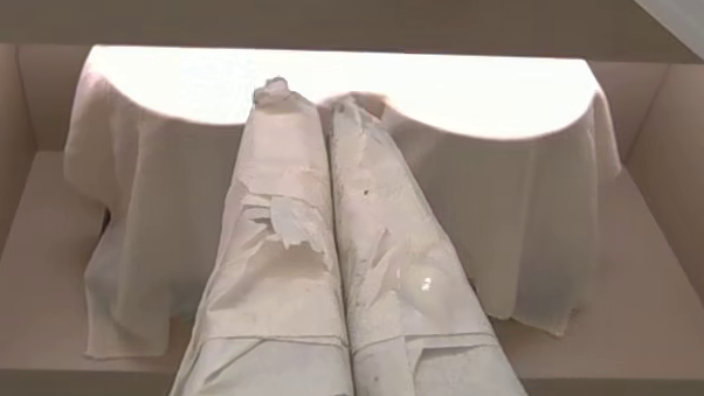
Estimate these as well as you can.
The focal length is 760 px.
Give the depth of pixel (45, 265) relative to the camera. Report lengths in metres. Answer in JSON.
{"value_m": 0.83}
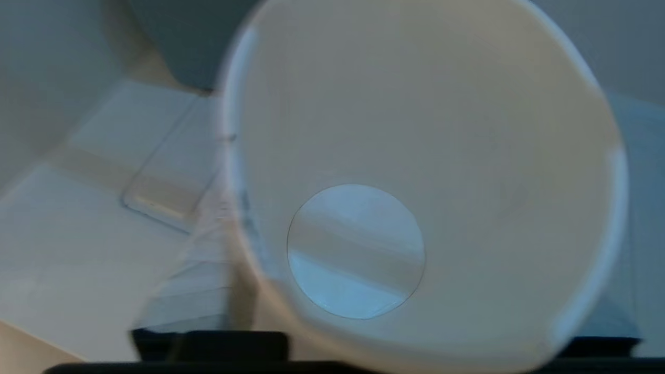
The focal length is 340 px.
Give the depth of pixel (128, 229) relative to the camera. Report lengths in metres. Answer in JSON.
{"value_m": 0.14}
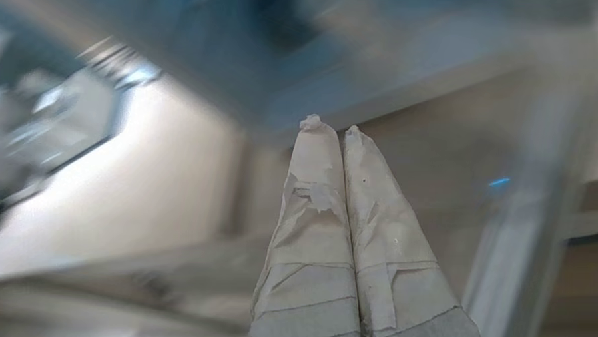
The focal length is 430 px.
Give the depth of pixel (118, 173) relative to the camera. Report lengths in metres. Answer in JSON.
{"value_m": 0.93}
